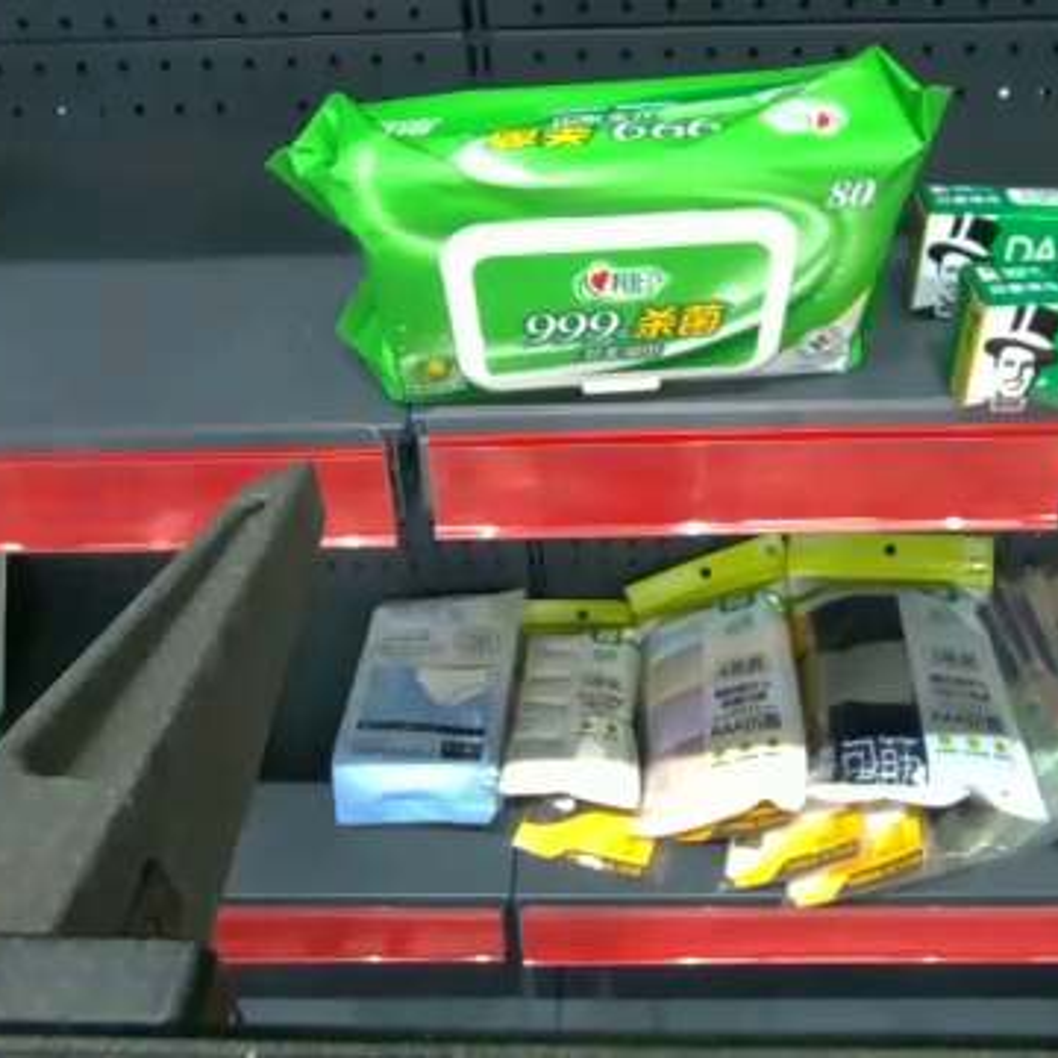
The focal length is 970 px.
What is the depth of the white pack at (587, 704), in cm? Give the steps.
Actual size: about 9.0 cm
Opposite edges: (516, 700), (637, 707)
Apparent size = sqrt((637 - 516)^2 + (707 - 700)^2) = 121 px
Depth = focal length * actual size / apparent size = 970 * 9.0 / 121 = 72.1 cm
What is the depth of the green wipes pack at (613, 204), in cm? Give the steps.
Actual size: about 10.1 cm
Opposite edges: (604, 84), (629, 389)
Apparent size = sqrt((629 - 604)^2 + (389 - 84)^2) = 306 px
Depth = focal length * actual size / apparent size = 970 * 10.1 / 306 = 32.0 cm
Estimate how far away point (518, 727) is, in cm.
70.6
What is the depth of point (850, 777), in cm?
61.0
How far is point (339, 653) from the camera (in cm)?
80.2
